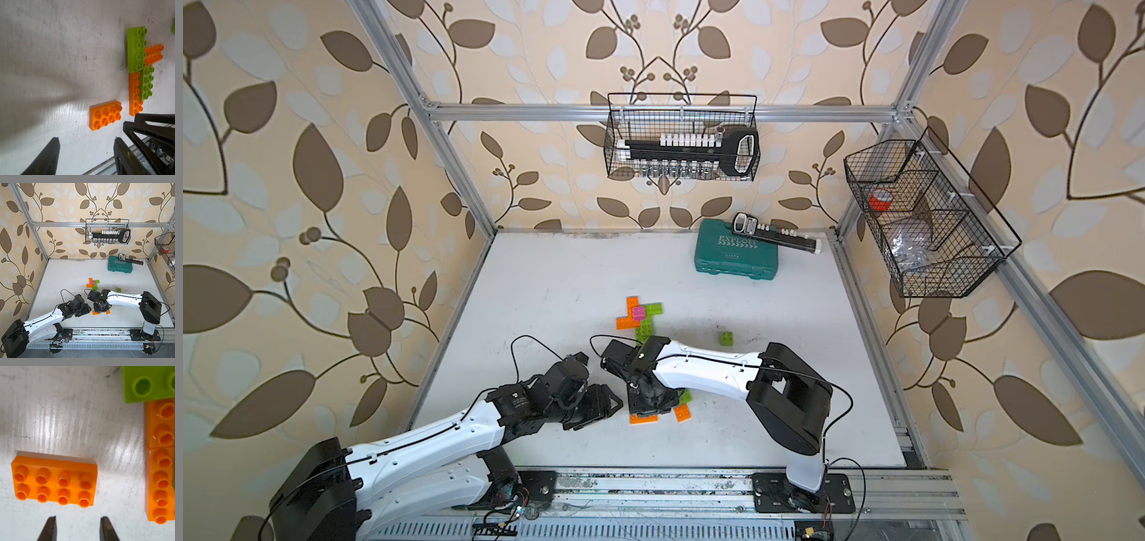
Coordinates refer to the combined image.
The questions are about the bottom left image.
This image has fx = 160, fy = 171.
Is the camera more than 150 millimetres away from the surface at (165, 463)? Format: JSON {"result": false}
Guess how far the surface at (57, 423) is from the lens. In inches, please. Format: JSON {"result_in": 4.4}
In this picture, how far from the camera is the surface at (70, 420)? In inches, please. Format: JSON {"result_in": 4.3}
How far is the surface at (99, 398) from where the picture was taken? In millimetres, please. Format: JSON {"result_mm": 104}
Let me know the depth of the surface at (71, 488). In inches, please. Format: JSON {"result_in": 4.8}
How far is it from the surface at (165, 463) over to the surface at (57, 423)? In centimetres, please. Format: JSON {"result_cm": 7.9}
